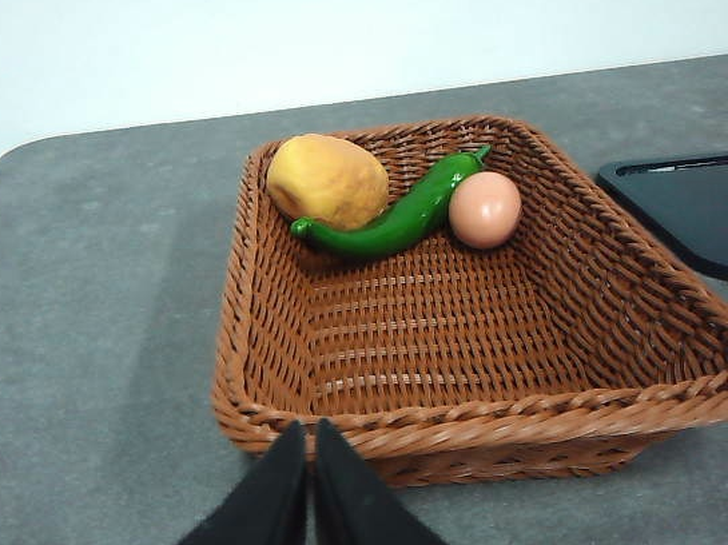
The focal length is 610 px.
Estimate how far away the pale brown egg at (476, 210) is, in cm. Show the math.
Physical size ≈ 4.1 cm
Edge pixels: (449, 210), (520, 210)
Size in the image = 520 - 449 = 71 px
Depth = focal length × physical size / size in the image = 610 × 4.1 / 71 = 35.2 cm
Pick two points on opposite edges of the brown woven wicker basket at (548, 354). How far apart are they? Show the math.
Physical size ≈ 19.4 cm
Edge pixels: (222, 313), (702, 286)
Size in the image = √((702 - 222)² + (313 - 286)²) = 481 px
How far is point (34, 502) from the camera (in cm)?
26.4
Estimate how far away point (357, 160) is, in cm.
36.6
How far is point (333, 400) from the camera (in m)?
0.286
